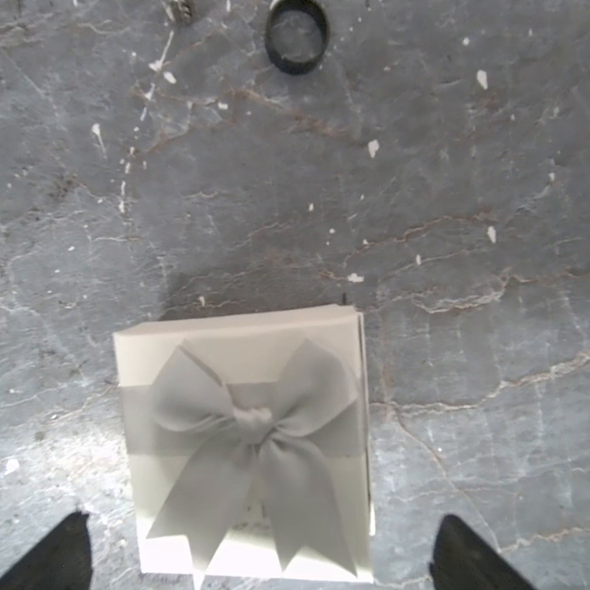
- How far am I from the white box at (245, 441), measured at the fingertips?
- Estimated at 22 mm.
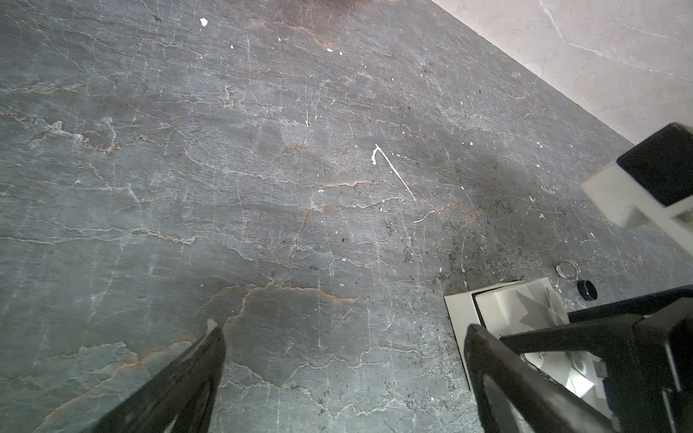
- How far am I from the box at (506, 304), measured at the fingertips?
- Estimated at 146 mm.
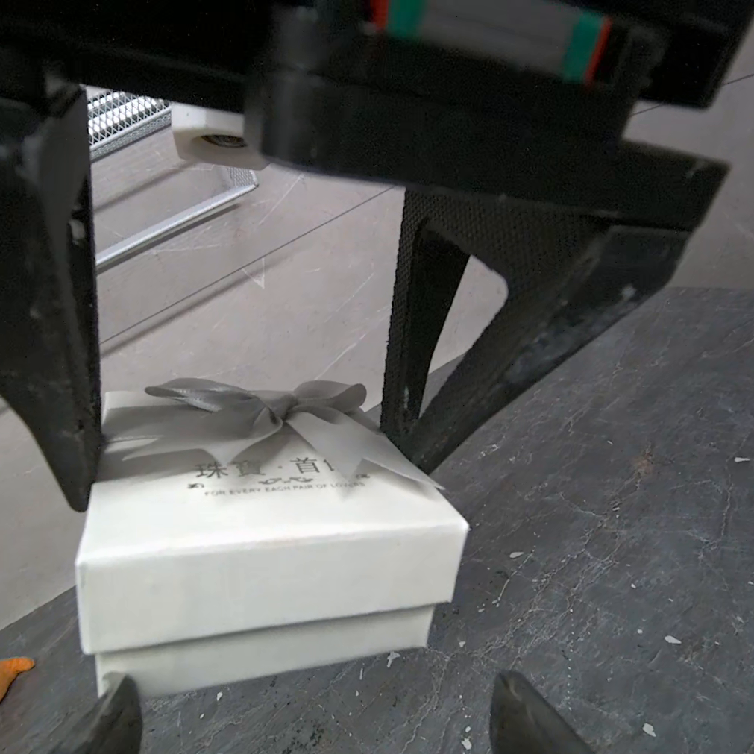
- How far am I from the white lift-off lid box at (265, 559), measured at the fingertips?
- Estimated at 30 mm.
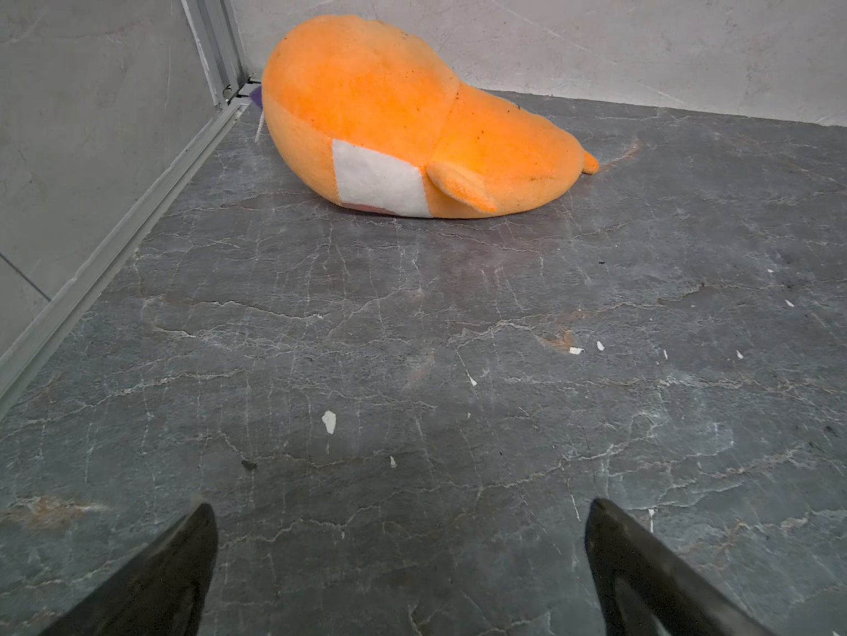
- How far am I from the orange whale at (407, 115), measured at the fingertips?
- Estimated at 178 mm.
